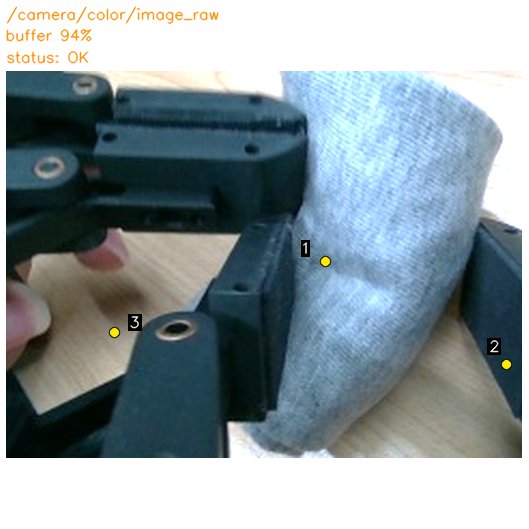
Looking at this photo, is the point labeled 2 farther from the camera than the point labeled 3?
No
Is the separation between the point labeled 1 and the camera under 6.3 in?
Yes
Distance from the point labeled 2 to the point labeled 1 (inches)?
Estimated: 1.4 in.
